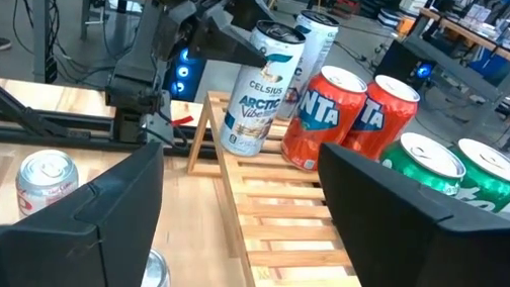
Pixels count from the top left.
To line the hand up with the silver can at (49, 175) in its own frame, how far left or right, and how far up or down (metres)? You'd move 0.199 m left and 0.147 m down.
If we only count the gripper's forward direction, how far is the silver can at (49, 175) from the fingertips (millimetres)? Estimated 216 mm.
